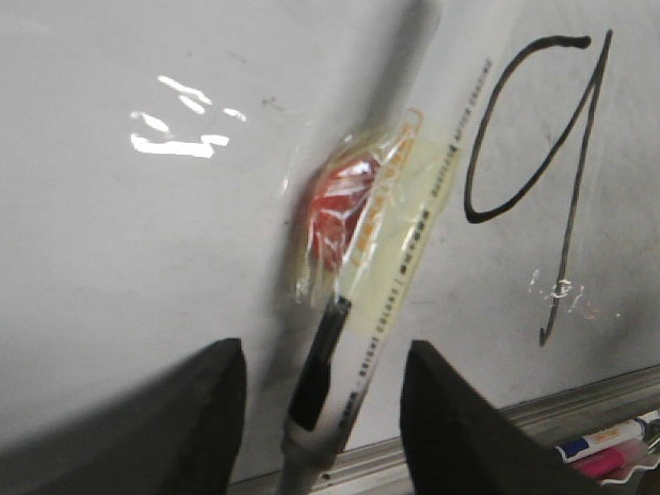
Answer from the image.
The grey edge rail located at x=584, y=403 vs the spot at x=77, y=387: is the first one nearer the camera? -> no
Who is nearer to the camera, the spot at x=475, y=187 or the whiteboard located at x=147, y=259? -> the whiteboard located at x=147, y=259
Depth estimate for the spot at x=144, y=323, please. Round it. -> around 11 cm
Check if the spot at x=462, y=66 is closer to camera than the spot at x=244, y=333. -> yes
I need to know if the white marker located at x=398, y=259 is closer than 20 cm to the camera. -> yes
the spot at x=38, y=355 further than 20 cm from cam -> no
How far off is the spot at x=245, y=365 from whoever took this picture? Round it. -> around 10 cm
